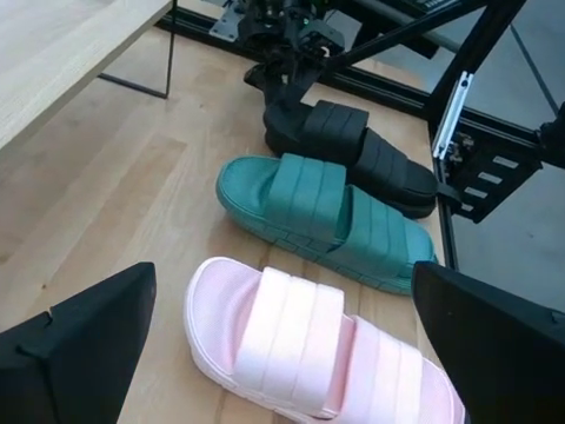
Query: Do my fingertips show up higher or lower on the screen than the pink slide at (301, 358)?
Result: higher
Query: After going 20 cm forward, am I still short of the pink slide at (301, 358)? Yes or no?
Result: no
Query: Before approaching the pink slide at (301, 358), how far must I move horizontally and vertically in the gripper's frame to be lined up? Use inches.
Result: right 1.0; down 5.4
